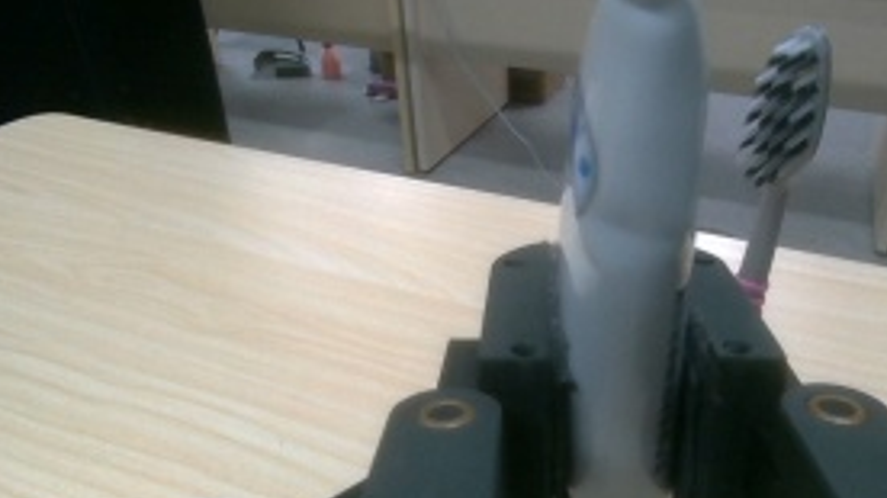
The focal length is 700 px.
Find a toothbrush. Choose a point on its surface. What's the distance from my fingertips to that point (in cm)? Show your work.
Where the fingertips would meet: at (594, 294), depth ≈ 11.2 cm
Toothbrush: at (782, 120), depth ≈ 13.4 cm
Ahead = object depth − fingertip depth = 13.4 − 11.2 = 2.2 cm
Right of the fingertips ≈ 3.8 cm
Down from the fingertips ≈ -3.2 cm
Distance = √(ahead² + right² + down²) = √(2.2² + 3.8² + (-3.2)²) = 5.4 cm
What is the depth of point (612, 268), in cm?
7.5
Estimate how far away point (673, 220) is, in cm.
7.3
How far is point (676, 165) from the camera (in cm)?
7.1
